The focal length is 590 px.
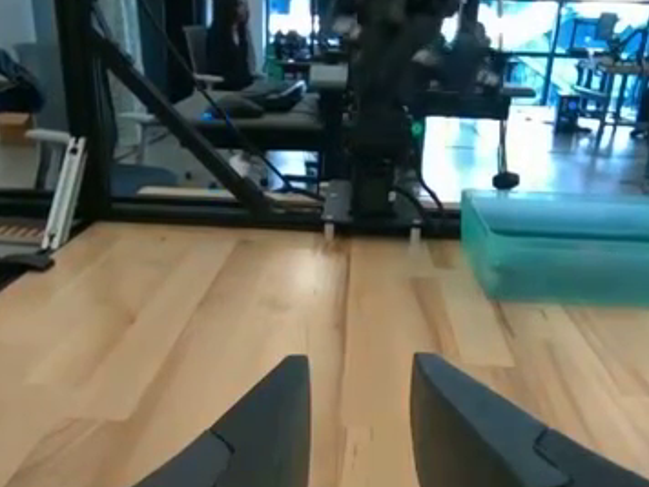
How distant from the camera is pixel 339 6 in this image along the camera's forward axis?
1.809ft

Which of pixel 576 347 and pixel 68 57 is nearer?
pixel 576 347

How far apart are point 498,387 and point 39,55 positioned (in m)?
2.51

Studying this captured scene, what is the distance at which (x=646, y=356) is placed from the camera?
1.601ft

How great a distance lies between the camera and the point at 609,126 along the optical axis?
500.1cm

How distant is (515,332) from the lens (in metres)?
0.52

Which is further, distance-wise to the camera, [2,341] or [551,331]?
[551,331]

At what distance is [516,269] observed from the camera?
22.29 inches

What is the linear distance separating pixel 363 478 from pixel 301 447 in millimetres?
280

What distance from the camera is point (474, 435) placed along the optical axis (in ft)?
0.24

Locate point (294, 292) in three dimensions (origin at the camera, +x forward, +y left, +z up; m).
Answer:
(0.579, 0.030, -0.049)

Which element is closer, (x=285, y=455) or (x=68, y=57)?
(x=285, y=455)

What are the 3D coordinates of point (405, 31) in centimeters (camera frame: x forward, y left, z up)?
(56.1, -7.5, 19.5)

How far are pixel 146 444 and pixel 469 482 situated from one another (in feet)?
1.05

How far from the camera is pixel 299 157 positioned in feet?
4.17

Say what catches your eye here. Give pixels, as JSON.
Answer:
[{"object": "teal bin", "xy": [606, 247]}]

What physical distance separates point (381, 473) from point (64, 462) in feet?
0.61

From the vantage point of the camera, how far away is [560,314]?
557 millimetres
